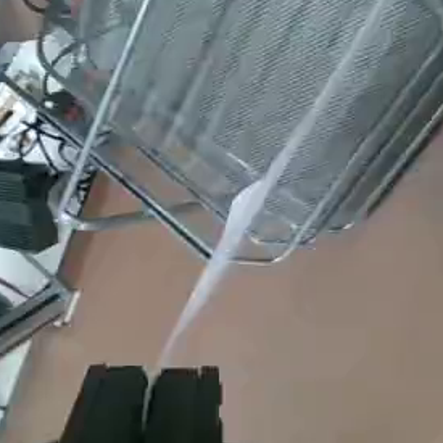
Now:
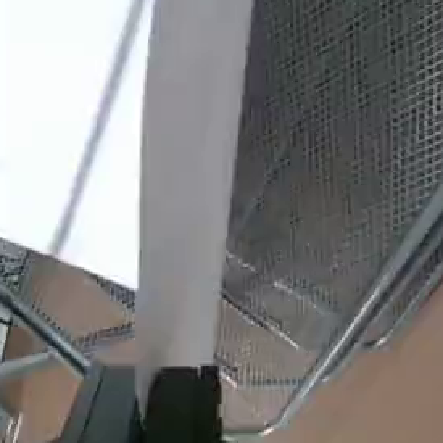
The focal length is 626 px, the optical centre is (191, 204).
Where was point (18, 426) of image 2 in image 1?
[75, 300]
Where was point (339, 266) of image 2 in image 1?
[320, 166]
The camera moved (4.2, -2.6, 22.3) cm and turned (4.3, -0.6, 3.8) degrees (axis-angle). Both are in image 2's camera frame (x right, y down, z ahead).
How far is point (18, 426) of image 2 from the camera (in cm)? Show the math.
Match in image 1: (75, 300)
Lens distortion: small
Corrected for the turn = (75, 300) rotated by (-4.3, 0.6, -3.8) degrees = (88, 356)
Disparity in x = 88 - 18 = 70 px
Pixels from centre = 88 - 191 = -103 px
Depth = (focal length * move right - pixels from centre * move ahead) / disparity = (626 * 4.2 - (-103) * 22.3) / 70 = (2629.2 - (-2296.9)) / 70 = 4926.1 / 70 = 70.4 cm
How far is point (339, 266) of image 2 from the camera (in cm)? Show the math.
Match in image 1: (320, 166)
Lens distortion: small
Corrected for the turn = (320, 166) rotated by (-4.3, 0.6, -3.8) degrees = (325, 204)
Disparity in y = 204 - 266 = -62 px
Pixels from centre = 204 - 204 = 0 px
Depth = (focal length * move down - pixels from centre * move ahead) / disparity = (626 * (-2.6) - 0 * 22.3) / (-62) = (-1627.6 - 0) / (-62) = -1627.6 / (-62) = 26.3 cm
